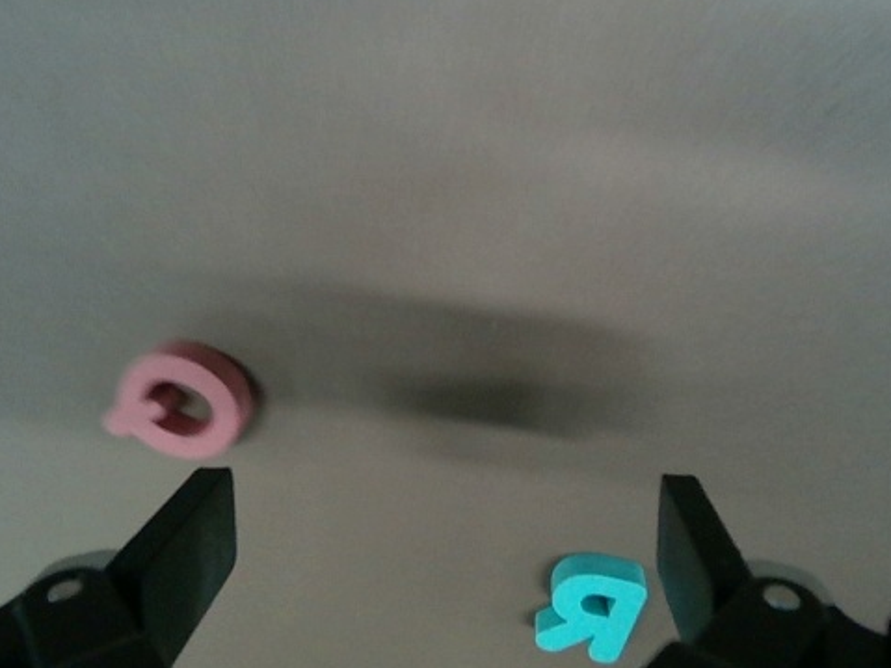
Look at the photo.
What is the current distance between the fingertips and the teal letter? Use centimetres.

The teal letter is located 6.5 cm from the end effector's fingertips.

